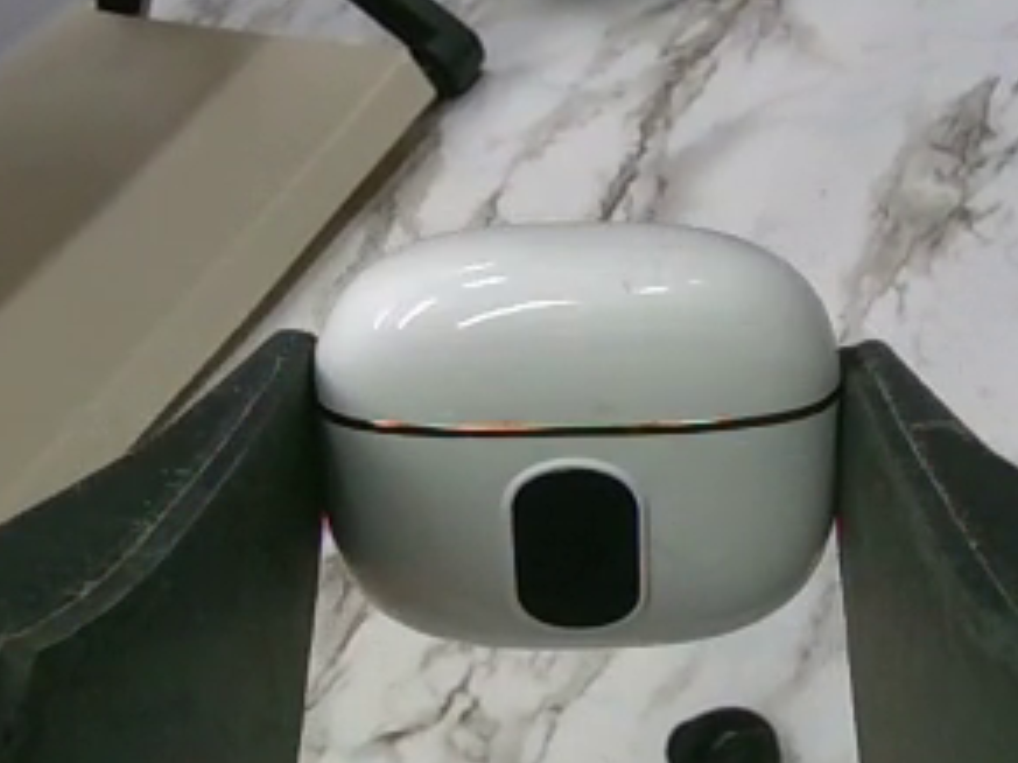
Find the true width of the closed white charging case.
49 mm
